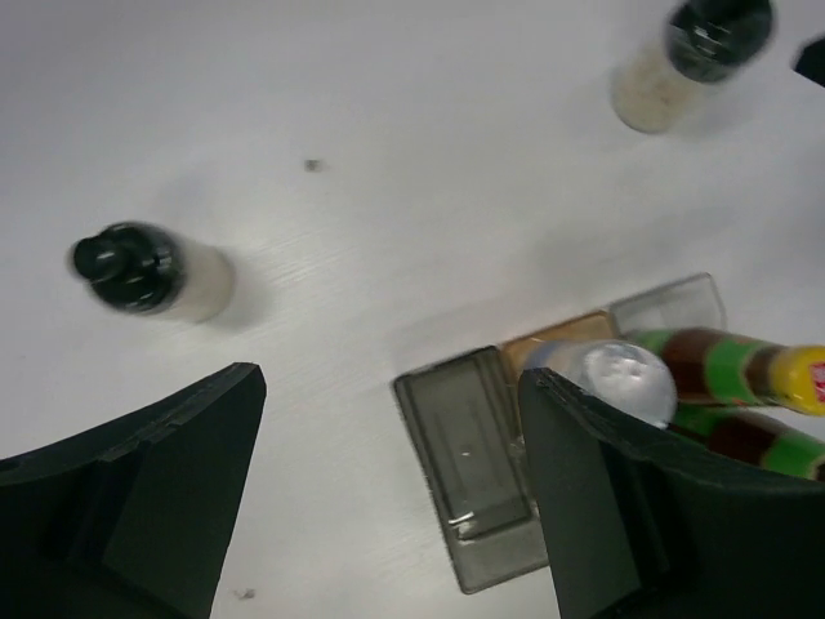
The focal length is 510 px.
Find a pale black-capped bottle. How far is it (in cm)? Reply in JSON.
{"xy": [145, 270], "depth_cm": 30.0}
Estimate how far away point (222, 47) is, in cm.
42.1
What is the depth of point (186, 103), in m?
0.419
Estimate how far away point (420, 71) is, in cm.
42.3
